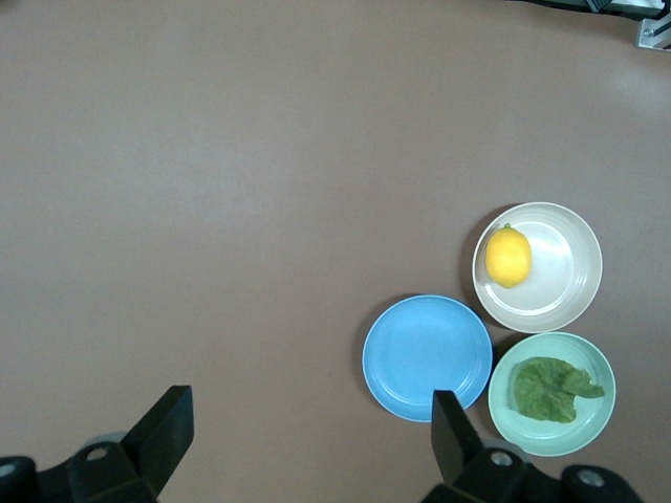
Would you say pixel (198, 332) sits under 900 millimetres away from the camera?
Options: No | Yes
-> Yes
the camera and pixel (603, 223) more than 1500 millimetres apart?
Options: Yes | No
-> No
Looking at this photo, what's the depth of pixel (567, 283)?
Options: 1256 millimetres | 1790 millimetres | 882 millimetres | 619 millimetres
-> 619 millimetres
